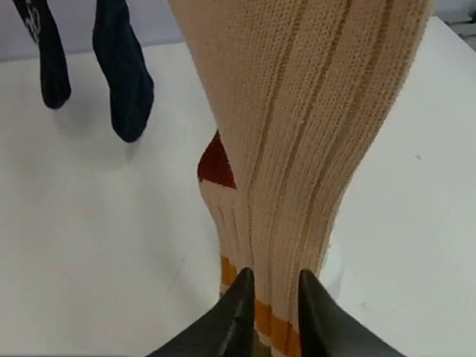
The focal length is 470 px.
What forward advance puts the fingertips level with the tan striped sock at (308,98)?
1.0cm.
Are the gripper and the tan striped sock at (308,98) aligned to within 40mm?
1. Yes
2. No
2.
